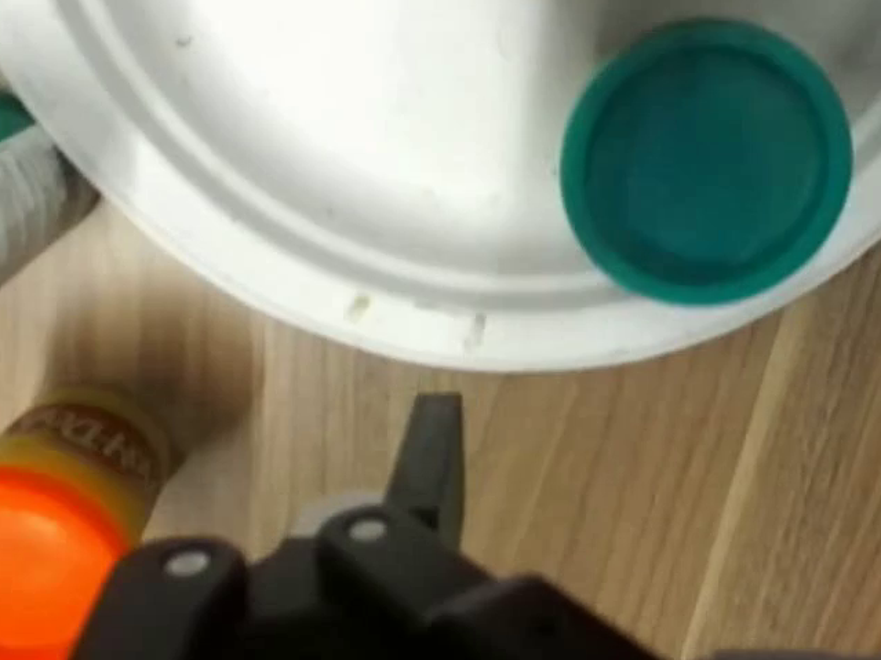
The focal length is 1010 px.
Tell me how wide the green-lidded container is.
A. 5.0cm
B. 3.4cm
A. 5.0cm
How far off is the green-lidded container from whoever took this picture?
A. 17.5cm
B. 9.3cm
A. 17.5cm
